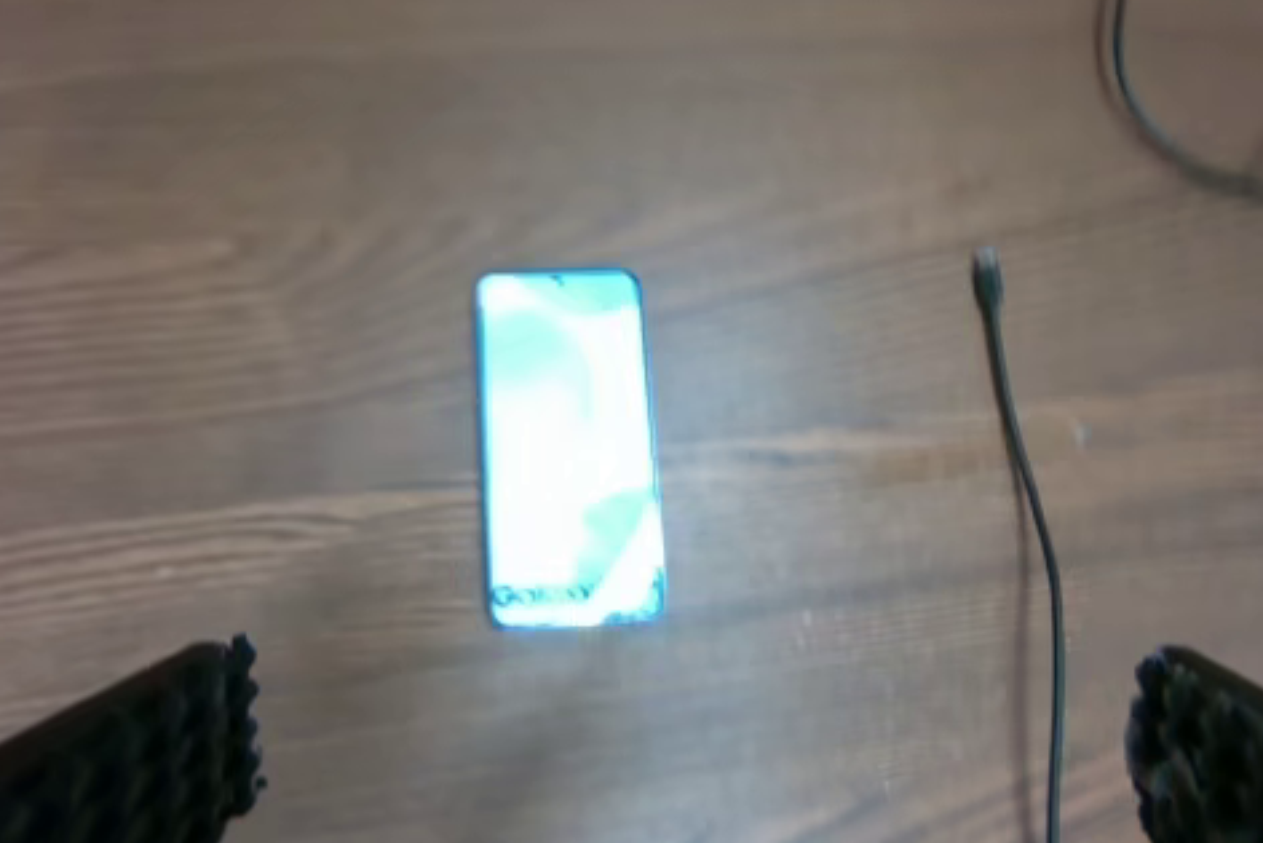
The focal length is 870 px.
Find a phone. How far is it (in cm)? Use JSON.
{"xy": [560, 327], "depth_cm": 39.2}
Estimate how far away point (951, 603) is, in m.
0.40
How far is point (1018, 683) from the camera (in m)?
0.40
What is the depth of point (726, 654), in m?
0.38
